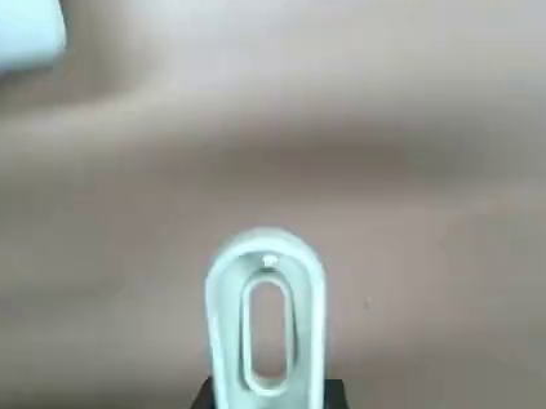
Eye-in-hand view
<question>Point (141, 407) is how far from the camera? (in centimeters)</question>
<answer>43.6 cm</answer>
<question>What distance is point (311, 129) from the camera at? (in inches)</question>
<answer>14.2 in</answer>
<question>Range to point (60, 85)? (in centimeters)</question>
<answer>37.4 cm</answer>
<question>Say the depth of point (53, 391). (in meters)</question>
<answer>0.441 m</answer>
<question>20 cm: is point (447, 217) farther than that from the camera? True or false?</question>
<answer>true</answer>
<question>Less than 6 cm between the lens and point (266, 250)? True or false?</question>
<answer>false</answer>
